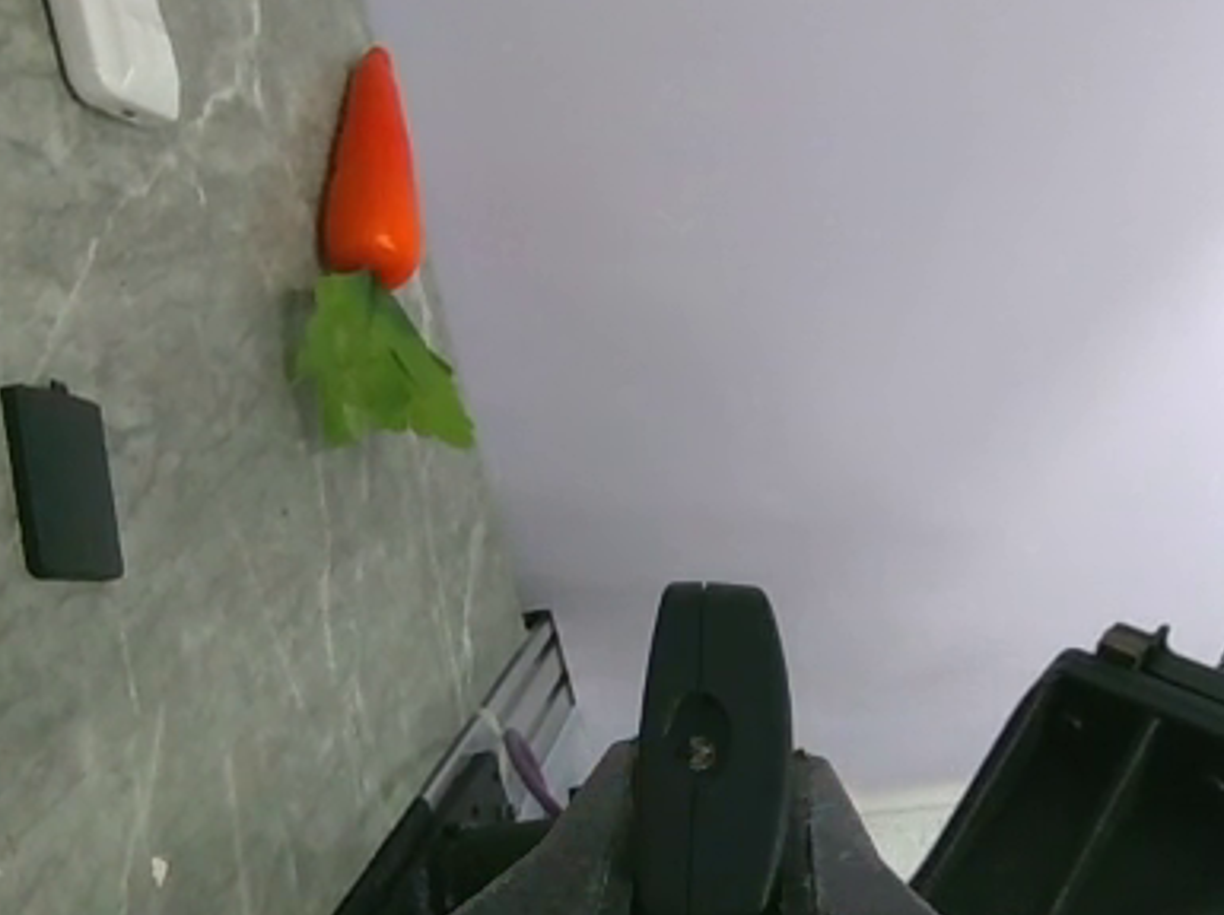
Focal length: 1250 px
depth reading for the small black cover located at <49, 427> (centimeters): 36.5
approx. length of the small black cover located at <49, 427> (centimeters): 5.8
